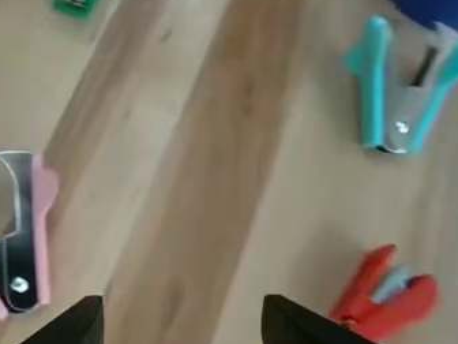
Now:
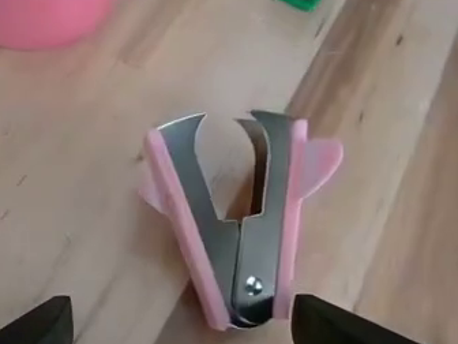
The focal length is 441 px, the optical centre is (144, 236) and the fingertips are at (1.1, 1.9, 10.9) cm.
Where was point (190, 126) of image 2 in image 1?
out of view
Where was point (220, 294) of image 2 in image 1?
out of view
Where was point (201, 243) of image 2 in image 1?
out of view
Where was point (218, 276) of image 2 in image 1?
out of view
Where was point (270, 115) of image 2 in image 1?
[13, 154]
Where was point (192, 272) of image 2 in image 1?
out of view
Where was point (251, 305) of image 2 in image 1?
[19, 297]
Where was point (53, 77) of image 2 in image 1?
out of view
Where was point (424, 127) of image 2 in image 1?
[181, 116]
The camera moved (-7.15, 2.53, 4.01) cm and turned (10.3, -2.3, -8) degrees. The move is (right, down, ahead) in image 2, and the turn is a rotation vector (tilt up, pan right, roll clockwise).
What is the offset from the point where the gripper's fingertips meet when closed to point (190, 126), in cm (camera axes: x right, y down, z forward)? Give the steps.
Match in image 1: out of view, so can't triangulate
Depth by eye ≈ 11.7 cm
Right of the camera = (x - centre x) × depth / focal length = (190 - 144) × 11.7 / 441 = 1.2 cm
Down from the camera = (y - centre y) × depth / focal length = (126 - 236) × 11.7 / 441 = -2.9 cm
Offset = (right, down, depth) - fingertips = (1.2, -2.9, 11.7) - (1.1, 1.9, 10.9) = (0.1, -4.8, 0.8) cm
Between the fingers? no
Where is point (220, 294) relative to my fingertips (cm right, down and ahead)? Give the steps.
Match in image 1: out of view, so can't triangulate
Depth by eye ≈ 11.3 cm
Right of the camera = (x - centre x) × depth / focal length = (220 - 144) × 11.3 / 441 = 1.9 cm
Down from the camera = (y - centre y) × depth / focal length = (294 - 236) × 11.3 / 441 = 1.5 cm
Offset = (right, down, depth) - fingertips = (1.9, 1.5, 11.3) - (1.1, 1.9, 10.9) = (0.8, -0.4, 0.4) cm
Between the fingers? yes
